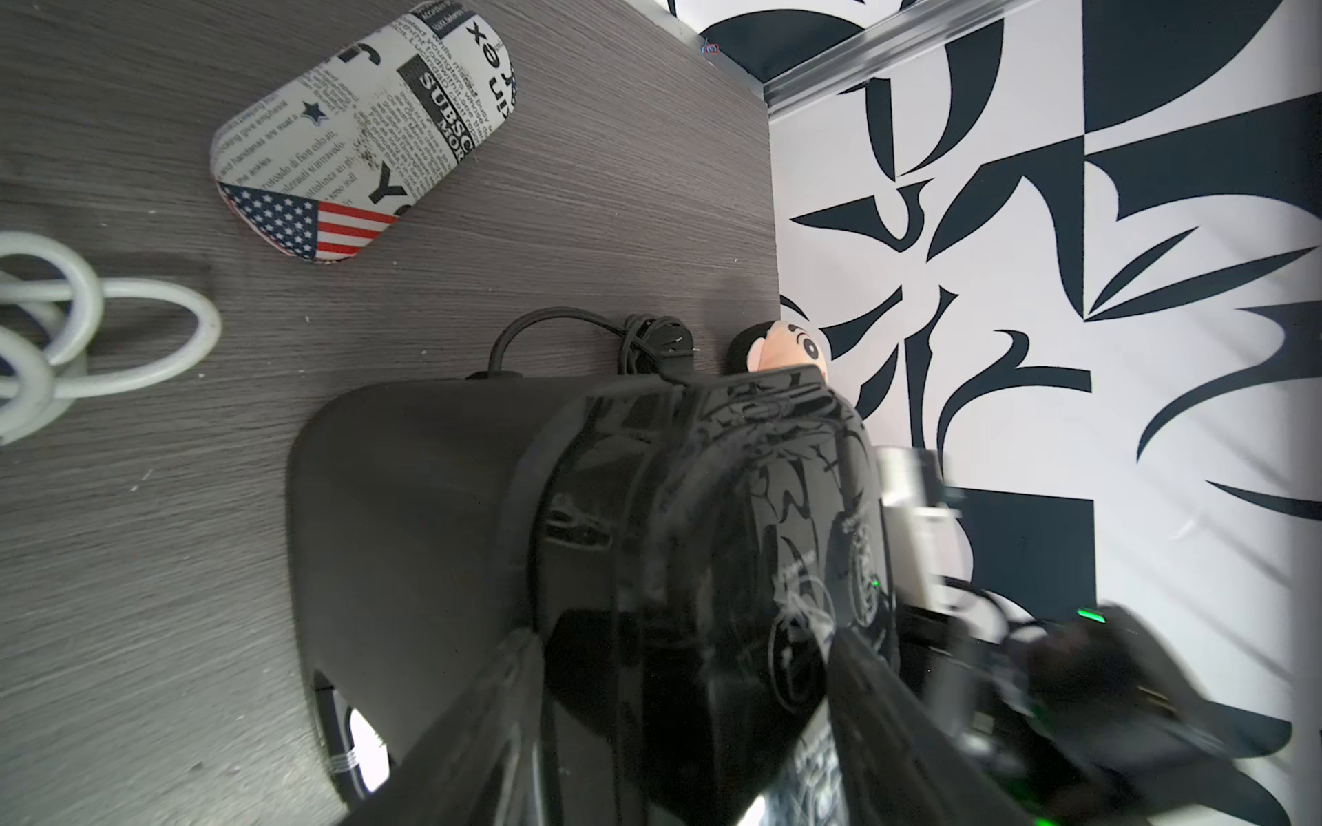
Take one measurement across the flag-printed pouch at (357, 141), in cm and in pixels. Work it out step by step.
Real span ≈ 16.1 cm
Edge pixels: (244, 221), (501, 41)
Apparent span = √((501 − 244)² + (221 − 41)²) = 314 px
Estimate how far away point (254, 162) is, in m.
0.187
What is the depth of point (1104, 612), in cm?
21.2
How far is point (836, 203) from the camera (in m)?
0.590
